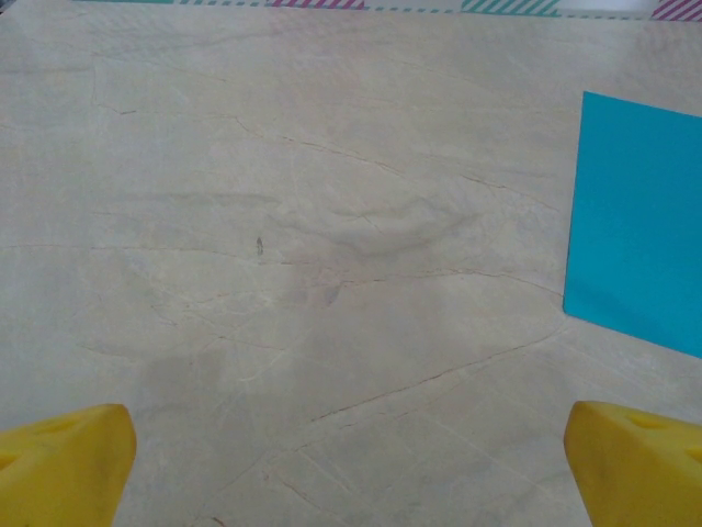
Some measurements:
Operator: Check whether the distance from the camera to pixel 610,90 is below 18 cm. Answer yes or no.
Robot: No
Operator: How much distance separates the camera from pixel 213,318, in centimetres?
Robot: Roughly 17.3 cm.
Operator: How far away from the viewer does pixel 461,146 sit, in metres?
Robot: Roughly 0.248 m from the viewpoint.
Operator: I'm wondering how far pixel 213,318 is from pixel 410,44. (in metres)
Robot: Close to 0.265 m.
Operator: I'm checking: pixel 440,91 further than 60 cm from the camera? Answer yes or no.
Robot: No
